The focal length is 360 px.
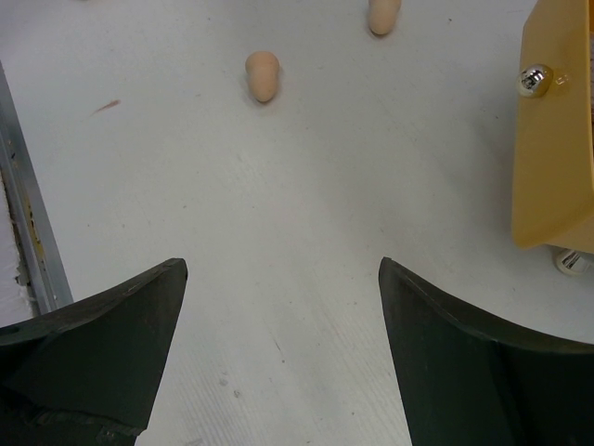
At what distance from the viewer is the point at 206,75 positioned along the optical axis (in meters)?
0.44

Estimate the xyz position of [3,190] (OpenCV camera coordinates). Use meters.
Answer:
(-0.321, -0.041, 0.392)

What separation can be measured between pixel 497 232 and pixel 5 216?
506 millimetres

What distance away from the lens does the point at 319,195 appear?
1.240 ft

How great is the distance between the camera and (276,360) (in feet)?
1.06

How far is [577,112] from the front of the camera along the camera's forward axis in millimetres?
211

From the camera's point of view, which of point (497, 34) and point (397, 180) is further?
point (497, 34)

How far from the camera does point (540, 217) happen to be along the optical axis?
230 millimetres

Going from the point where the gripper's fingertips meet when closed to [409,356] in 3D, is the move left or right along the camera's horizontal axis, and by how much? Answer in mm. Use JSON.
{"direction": "right", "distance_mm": 41}

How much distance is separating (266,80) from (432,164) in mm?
202

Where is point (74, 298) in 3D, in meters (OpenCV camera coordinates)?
(-0.216, 0.068, 0.349)

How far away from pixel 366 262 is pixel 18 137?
42.6 centimetres

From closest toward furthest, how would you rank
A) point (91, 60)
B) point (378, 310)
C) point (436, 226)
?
point (378, 310)
point (436, 226)
point (91, 60)

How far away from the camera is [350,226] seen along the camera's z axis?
36.5 centimetres

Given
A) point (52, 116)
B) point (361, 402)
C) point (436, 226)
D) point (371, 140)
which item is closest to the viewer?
point (361, 402)

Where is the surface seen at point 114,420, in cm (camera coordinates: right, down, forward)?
(-4.7, 5.0, 9.3)

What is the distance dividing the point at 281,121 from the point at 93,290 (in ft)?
0.87

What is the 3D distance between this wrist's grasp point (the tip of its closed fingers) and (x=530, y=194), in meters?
0.19

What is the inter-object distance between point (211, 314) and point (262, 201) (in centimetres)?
12.4

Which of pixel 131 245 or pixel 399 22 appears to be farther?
pixel 399 22

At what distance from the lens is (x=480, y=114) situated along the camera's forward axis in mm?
405

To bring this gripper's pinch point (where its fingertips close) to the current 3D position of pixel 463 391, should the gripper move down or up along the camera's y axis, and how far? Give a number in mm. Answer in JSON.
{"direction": "down", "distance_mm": 18}

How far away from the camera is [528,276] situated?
13.35 inches

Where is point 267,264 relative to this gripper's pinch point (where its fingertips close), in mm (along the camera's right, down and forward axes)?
(-22, 18, 204)

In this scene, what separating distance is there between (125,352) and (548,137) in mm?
266

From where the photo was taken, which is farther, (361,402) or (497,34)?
(497,34)

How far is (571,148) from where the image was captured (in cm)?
21.1
